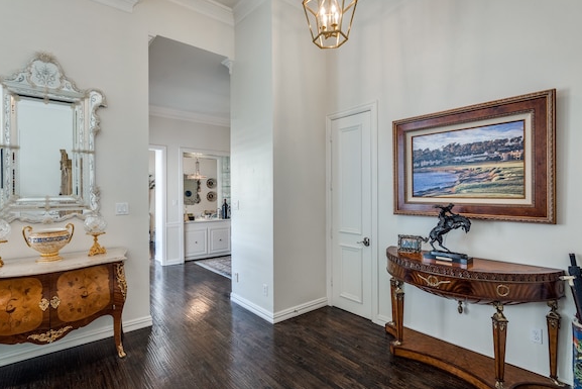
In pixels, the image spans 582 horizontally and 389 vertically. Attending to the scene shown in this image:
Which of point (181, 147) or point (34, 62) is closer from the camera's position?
point (34, 62)

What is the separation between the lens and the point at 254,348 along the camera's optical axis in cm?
272

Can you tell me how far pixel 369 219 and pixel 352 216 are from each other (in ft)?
0.83

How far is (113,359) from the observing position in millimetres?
2564

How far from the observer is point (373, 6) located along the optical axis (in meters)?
3.23

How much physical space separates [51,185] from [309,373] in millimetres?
2759

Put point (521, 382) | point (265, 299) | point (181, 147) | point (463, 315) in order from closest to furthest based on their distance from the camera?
point (521, 382) → point (463, 315) → point (265, 299) → point (181, 147)

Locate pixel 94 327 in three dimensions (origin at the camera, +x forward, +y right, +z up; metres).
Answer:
(2.86, -1.88, -1.28)

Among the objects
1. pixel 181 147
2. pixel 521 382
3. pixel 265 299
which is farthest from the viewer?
pixel 181 147

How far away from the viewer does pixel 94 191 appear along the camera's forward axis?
114 inches

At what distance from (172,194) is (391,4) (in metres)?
5.03

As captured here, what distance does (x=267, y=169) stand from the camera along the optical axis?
3.35 meters

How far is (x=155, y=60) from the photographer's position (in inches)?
160

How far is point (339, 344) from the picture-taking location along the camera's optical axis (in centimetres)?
277

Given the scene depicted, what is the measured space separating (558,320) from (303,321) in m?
2.18

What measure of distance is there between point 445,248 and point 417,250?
8.7 inches

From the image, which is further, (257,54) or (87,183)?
(257,54)

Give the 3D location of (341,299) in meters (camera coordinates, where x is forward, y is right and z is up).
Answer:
(3.60, 0.61, -1.27)

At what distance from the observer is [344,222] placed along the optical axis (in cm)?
355

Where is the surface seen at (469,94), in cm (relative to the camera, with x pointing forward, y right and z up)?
(251, 151, 84)

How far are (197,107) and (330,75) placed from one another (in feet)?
10.8

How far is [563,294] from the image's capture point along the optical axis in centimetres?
198

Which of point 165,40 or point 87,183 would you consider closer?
point 87,183
